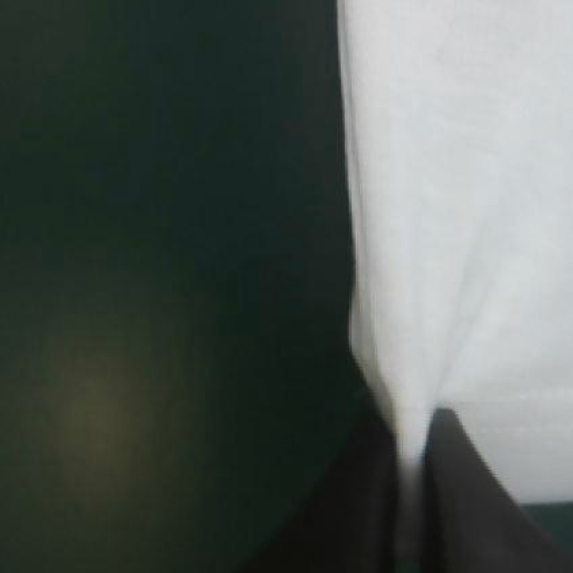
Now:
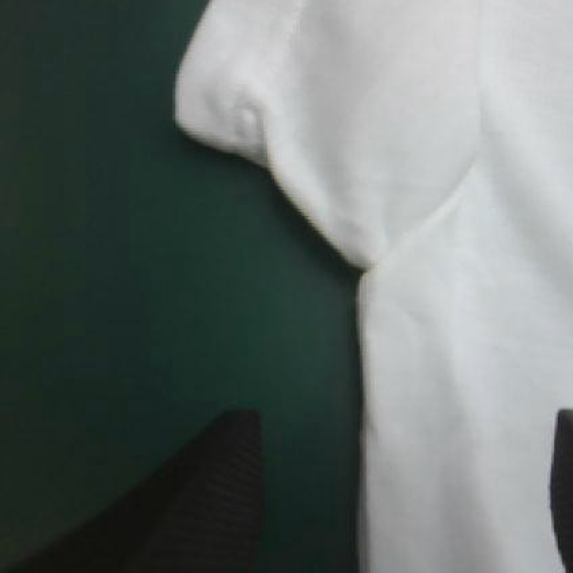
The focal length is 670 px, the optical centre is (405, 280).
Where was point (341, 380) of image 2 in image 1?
out of view
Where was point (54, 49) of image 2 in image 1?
out of view
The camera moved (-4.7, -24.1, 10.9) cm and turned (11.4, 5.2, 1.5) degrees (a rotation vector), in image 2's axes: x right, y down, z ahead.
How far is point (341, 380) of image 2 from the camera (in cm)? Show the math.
Same point in image 1: out of view, so can't triangulate
Depth ≈ 16.5 cm
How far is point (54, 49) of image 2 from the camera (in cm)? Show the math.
Same point in image 1: out of view, so can't triangulate
Depth ≈ 17.7 cm
